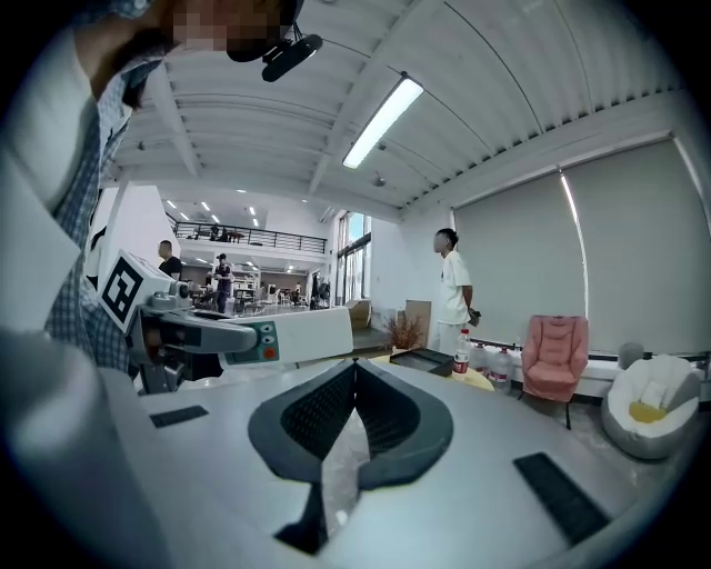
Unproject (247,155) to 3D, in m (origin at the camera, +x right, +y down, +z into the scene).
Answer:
(-1.505, -1.750, 1.764)

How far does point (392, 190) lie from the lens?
8.998 ft

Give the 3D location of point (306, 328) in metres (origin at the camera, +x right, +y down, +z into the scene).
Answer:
(-0.060, 0.056, 0.195)

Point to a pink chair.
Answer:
[552,351]

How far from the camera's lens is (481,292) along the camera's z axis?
207.4cm

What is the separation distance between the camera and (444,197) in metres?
2.401

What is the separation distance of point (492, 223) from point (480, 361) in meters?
1.844

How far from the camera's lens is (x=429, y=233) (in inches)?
110.15

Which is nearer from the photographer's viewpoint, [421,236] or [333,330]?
[333,330]

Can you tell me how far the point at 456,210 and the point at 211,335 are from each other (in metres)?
3.217

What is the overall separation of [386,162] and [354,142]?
2.700 feet

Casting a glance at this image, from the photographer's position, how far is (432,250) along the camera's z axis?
2728 mm

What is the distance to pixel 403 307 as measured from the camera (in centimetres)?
322.7

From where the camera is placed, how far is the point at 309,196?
2598 millimetres

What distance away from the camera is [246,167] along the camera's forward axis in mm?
2014

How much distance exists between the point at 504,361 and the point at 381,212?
311.0cm

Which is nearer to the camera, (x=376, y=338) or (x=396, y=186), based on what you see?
(x=396, y=186)

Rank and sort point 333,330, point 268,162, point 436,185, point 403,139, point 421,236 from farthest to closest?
point 421,236, point 436,185, point 268,162, point 403,139, point 333,330
